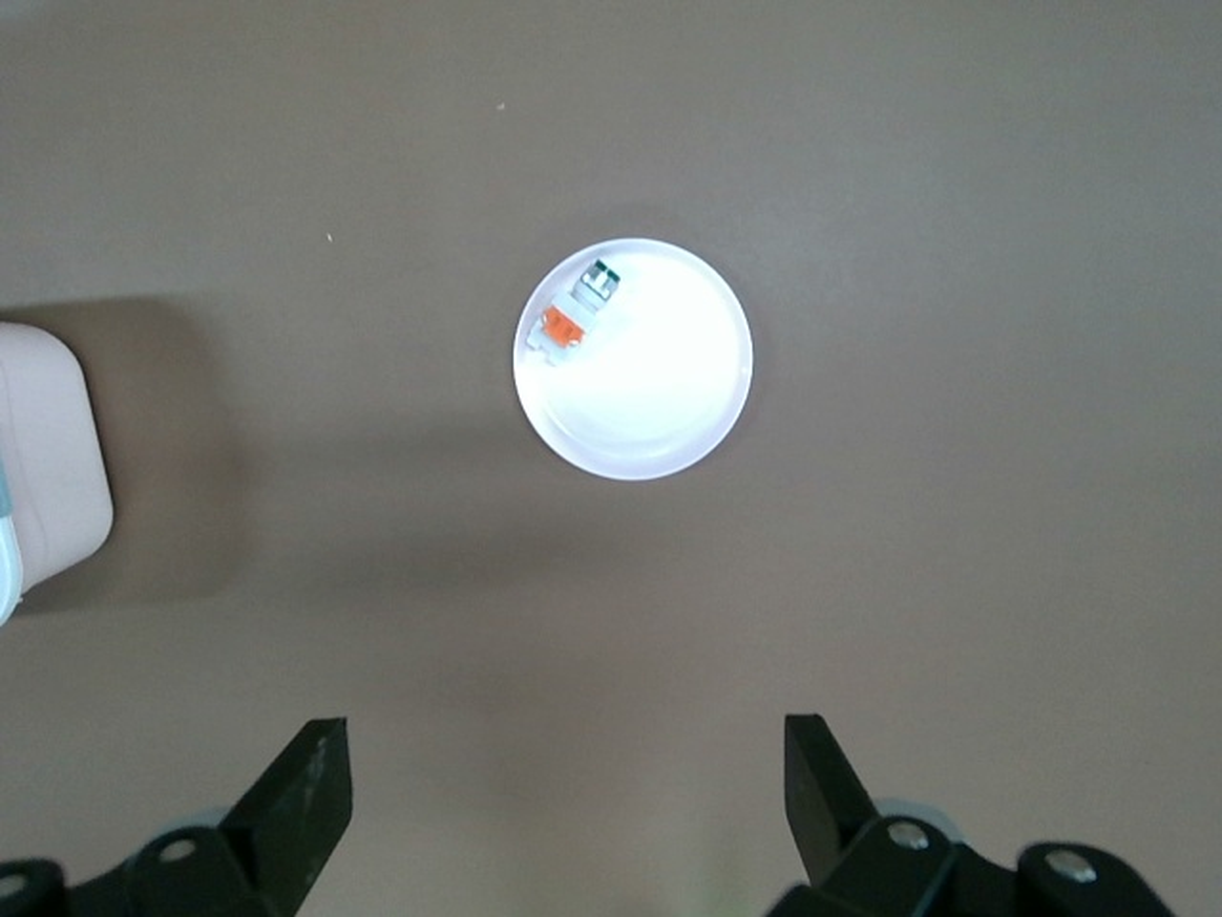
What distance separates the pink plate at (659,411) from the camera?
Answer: 59.1 centimetres
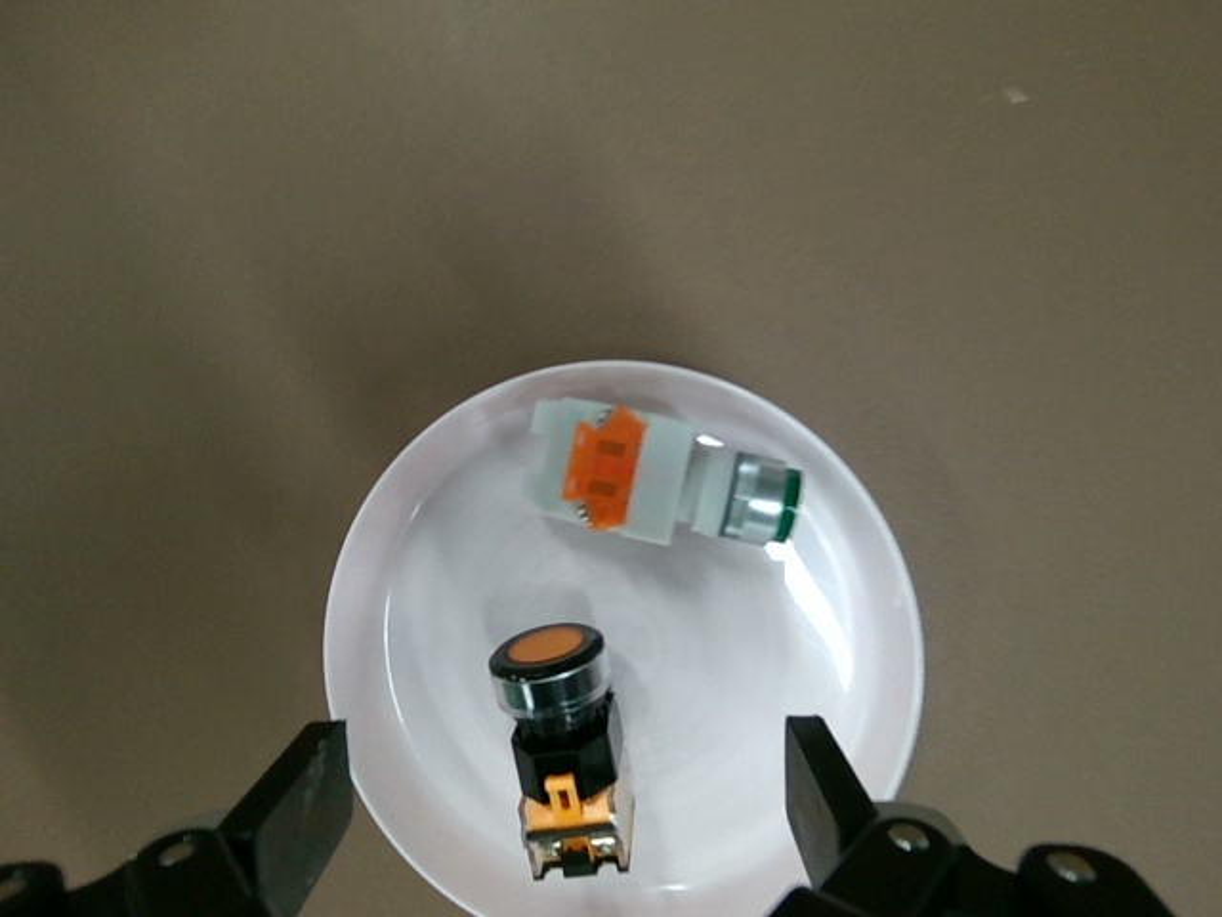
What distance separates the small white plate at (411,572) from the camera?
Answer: 24.6 centimetres
